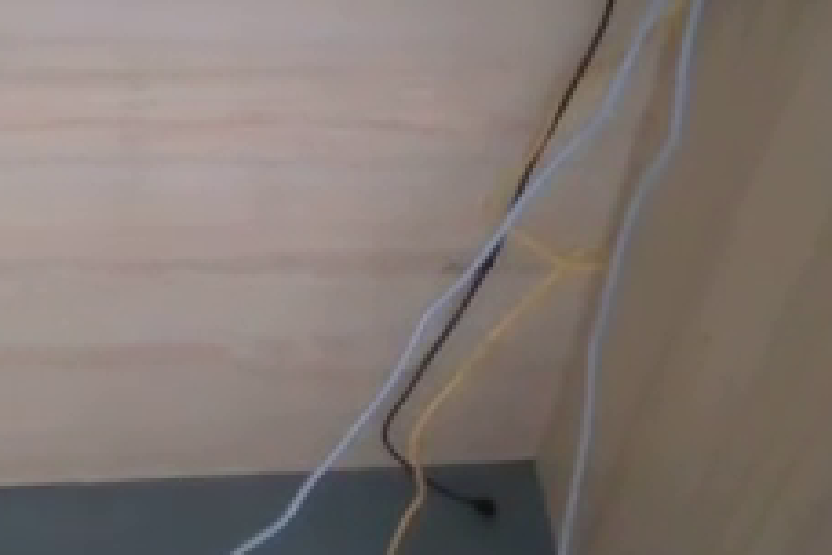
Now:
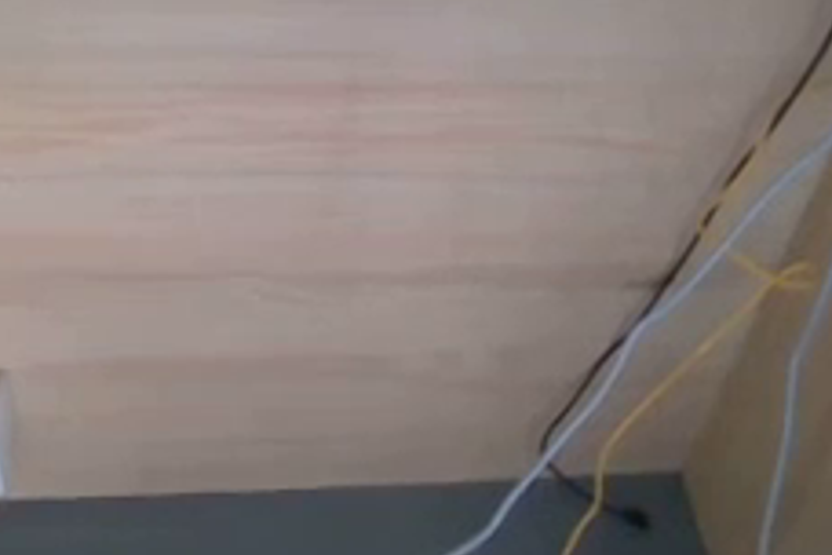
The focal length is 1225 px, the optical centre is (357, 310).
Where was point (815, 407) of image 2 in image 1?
[624, 389]
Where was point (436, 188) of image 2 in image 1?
[231, 172]
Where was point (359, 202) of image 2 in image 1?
[155, 187]
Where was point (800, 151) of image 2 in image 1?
[594, 132]
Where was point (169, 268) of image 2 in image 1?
out of view
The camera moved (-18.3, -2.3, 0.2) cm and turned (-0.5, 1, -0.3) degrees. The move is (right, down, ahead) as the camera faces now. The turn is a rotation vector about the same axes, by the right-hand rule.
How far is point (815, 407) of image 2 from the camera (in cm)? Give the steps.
In image 1: (624, 389)
Lens distortion: small
With the camera's turn undone = (624, 389) rotated by (0.5, -1, 0.3) degrees = (601, 379)
Disparity in x = 601 − 815 = -214 px
Pixels from centre = 601 − 357 = 244 px
Depth = (focal length × move right − pixels from centre × move ahead) ÷ disparity = (1225 × (-18.3) − 244 × 0.2) ÷ (-214) = (-22417.5 − 48.8) ÷ (-214) = -22466.3 ÷ (-214) = 105.0 cm
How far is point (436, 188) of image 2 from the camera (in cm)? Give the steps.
In image 1: (231, 172)
Lens distortion: small
With the camera's turn undone = (231, 172) rotated by (0.5, -1, 0.3) degrees = (210, 160)
Disparity in x = 210 − 436 = -226 px
Pixels from centre = 210 − 357 = -147 px
Depth = (focal length × move right − pixels from centre × move ahead) ÷ disparity = (1225 × (-18.3) − (-147) × 0.2) ÷ (-226) = (-22417.5 − (-29.4)) ÷ (-226) = -22388.1 ÷ (-226) = 99.1 cm
